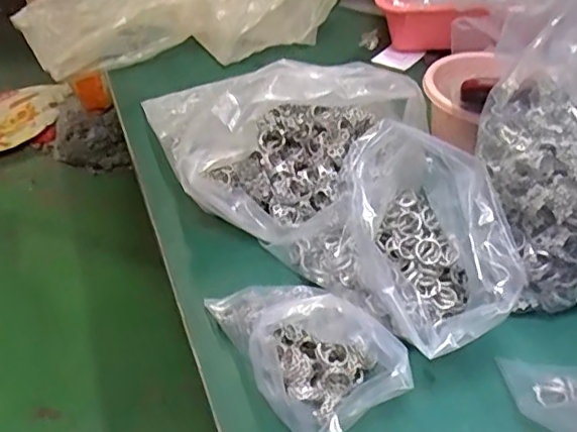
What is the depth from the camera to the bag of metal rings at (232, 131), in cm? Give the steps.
Edges: (178, 180), (426, 105)
True size across the line of sight: about 22.9 cm
Size in the image = sqrt((426 - 178)^2 + (180 - 105)^2) = 259 px
Focal length: about 590 px
Depth = focal length * true size / size in the image = 590 * 22.9 / 259 = 52.2 cm
